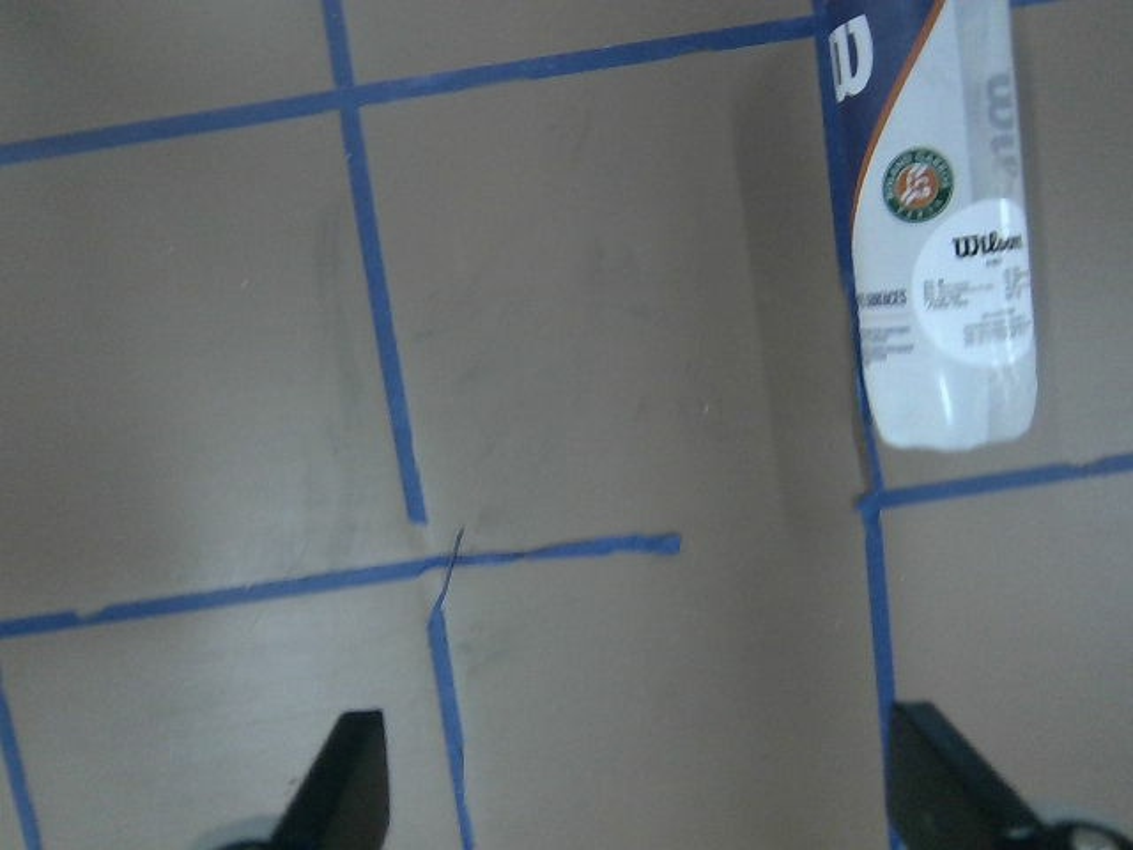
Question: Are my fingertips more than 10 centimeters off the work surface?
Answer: yes

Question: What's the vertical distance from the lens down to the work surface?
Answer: It's 42.4 centimeters up.

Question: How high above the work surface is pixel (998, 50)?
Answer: It's 6.9 centimeters up.

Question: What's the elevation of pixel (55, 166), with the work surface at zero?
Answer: It's 0.0 centimeters up.

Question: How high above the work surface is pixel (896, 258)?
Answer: Its height is 5.6 centimeters.

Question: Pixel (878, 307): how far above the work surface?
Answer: Its height is 4.7 centimeters.

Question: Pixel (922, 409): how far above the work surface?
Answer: It's 5.7 centimeters up.

